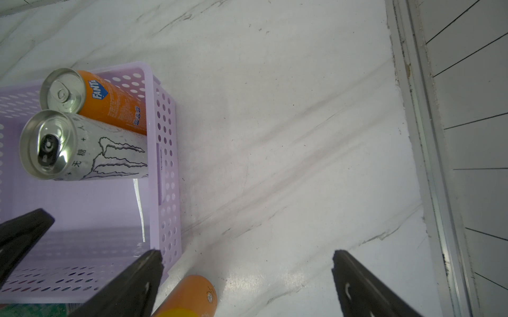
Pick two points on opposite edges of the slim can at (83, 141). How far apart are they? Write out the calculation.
Actual size ~ 5.3 cm
Opposite edges: (83, 179), (84, 117)
Size in pixels = sqrt((84 - 83)**2 + (179 - 117)**2) = 62 px
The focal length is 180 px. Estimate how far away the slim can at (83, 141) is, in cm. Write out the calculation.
Distance from the camera = focal length * actual size / size in pixels = 180 * 5.3 / 62 = 15.4 cm
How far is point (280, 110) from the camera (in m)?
0.271
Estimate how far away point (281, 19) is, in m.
0.285
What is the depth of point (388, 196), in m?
0.245
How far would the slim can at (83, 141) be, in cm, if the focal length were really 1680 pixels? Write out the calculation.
Distance from the camera = focal length * actual size / size in pixels = 1680 * 5.3 / 62 = 143.6 cm
